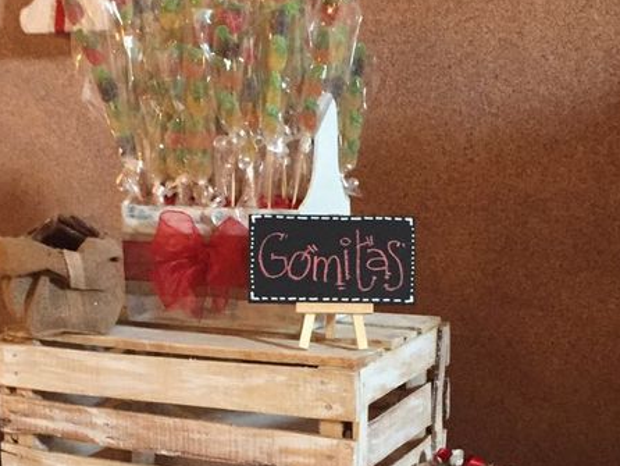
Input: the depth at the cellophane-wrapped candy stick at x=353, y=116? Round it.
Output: roughly 1.95 metres
